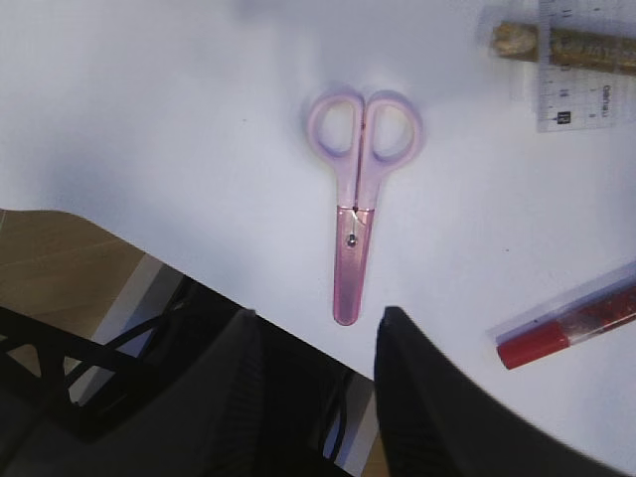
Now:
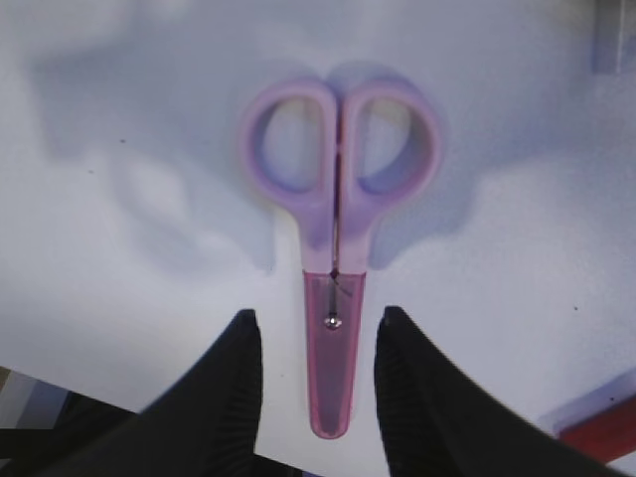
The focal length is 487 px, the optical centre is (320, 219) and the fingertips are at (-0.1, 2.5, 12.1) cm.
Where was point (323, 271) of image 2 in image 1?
[348, 206]
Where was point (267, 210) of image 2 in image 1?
[318, 165]
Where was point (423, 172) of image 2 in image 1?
[410, 150]
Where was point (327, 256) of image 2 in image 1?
[351, 196]
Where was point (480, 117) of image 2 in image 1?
[443, 121]
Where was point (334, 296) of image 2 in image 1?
[354, 224]
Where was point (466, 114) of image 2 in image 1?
[435, 119]
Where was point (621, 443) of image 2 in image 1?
[547, 349]
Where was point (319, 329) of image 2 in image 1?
[343, 246]
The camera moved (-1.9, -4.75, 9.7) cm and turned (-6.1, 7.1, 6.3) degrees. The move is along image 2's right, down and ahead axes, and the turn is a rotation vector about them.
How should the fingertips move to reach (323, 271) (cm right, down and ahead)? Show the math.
In image 1: (348, 206)
Lens distortion: small
Corrected for the turn = (348, 206) rotated by (6.1, -7.1, -6.3) degrees = (283, 154)
Disparity in y = 154 - 271 = -117 px
Pixels from centre = 154 - 219 = -65 px
Depth = (focal length * move down - pixels from centre * move ahead) / disparity = (487 * (-4.75) - (-65) * 9.7) / (-117) = (-2313.25 - (-630.5)) / (-117) = -1682.75 / (-117) = 14.4 cm
Right of the camera = (x - centre x) * depth / focal length = (323 - 320) * 14.4 / 487 = 0.1 cm
Down from the camera = (y - centre y) * depth / focal length = (271 - 219) * 14.4 / 487 = 1.5 cm
Offset = (right, down, depth) - fingertips = (0.1, 1.5, 14.4) - (-0.1, 2.5, 12.1) = (0.2, -1.0, 2.3) cm
If I closed now, would that point be between the fingertips? no
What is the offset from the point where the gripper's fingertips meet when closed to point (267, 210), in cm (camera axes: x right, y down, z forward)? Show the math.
In image 1: (318, 165)
Lens distortion: small
Corrected for the turn = (318, 165) rotated by (6.1, -7.1, -6.3) degrees = (248, 115)
Disparity in y = 115 - 210 = -95 px
Pixels from centre = 115 - 219 = -104 px
Depth = (focal length * move down - pixels from centre * move ahead) / disparity = (487 * (-4.75) - (-104) * 9.7) / (-95) = (-2313.25 - (-1008.8)) / (-95) = -1304.45 / (-95) = 13.7 cm
Right of the camera = (x - centre x) * depth / focal length = (267 - 320) * 13.7 / 487 = -1.5 cm
Down from the camera = (y - centre y) * depth / focal length = (210 - 219) * 13.7 / 487 = -0.3 cm
Offset = (right, down, depth) - fingertips = (-1.5, -0.3, 13.7) - (-0.1, 2.5, 12.1) = (-1.4, -2.8, 1.6) cm
If I closed now, would that point be between the fingertips? no
